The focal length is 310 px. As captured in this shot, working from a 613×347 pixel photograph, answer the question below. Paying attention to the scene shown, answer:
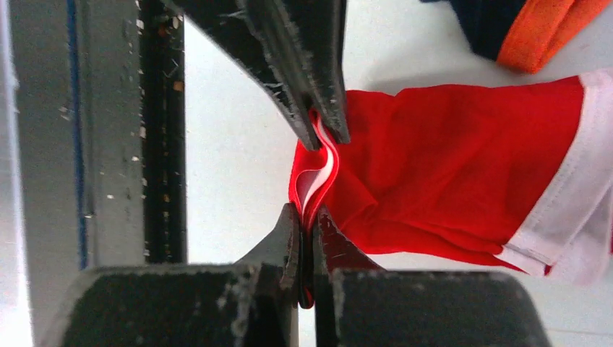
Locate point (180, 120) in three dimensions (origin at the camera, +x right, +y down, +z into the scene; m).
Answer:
(-0.092, -0.039, 0.222)

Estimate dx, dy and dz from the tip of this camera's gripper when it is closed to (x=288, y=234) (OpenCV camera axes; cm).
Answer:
(-0.6, 0.2, -4.7)

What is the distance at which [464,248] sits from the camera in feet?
0.57

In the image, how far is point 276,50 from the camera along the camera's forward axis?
81mm

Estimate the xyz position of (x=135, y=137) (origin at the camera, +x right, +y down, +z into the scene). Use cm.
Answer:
(-12.8, -2.8, 22.8)

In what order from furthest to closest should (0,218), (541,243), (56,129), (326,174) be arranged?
(0,218) > (56,129) > (541,243) > (326,174)

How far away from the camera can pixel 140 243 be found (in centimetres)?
23.6

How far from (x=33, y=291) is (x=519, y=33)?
0.40 m

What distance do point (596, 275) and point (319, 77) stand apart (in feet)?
0.59

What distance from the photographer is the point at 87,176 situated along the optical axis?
240mm

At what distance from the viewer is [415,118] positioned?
0.17 meters

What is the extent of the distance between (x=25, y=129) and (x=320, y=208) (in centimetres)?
26.7

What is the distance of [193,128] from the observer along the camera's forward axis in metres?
0.22

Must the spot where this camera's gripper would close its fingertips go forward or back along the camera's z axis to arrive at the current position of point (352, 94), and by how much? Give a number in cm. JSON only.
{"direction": "forward", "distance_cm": 2.1}

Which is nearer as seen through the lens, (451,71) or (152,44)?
(451,71)

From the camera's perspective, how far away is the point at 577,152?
14.9cm

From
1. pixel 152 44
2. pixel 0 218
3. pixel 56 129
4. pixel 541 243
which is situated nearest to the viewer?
pixel 541 243

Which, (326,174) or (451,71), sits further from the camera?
(451,71)

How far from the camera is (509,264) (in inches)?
6.61

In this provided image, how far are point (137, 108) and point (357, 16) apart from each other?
0.17m

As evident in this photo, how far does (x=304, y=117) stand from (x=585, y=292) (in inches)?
7.36

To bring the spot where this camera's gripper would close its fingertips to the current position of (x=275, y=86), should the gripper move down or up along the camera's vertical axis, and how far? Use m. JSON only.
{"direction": "up", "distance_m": 0.043}

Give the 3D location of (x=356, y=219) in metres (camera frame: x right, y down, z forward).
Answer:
(0.025, 0.024, 0.166)

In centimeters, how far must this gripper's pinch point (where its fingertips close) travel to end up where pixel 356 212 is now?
2.7

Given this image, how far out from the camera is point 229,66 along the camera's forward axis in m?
0.21

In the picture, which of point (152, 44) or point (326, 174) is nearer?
point (326, 174)
